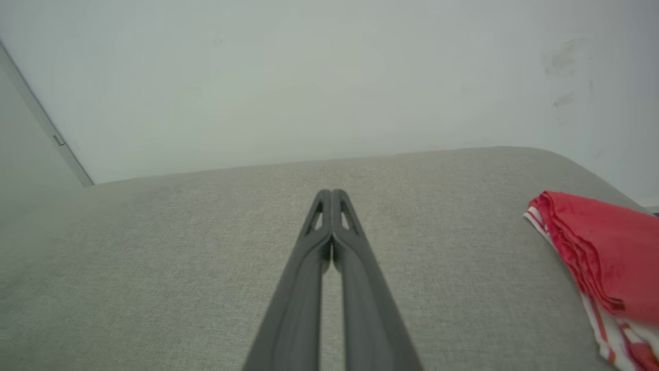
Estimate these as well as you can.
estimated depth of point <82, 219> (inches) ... 16.9
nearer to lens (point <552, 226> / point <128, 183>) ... point <552, 226>
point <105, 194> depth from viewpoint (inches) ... 21.2
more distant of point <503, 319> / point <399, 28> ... point <399, 28>
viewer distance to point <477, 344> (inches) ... 6.9
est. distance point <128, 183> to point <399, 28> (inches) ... 27.6
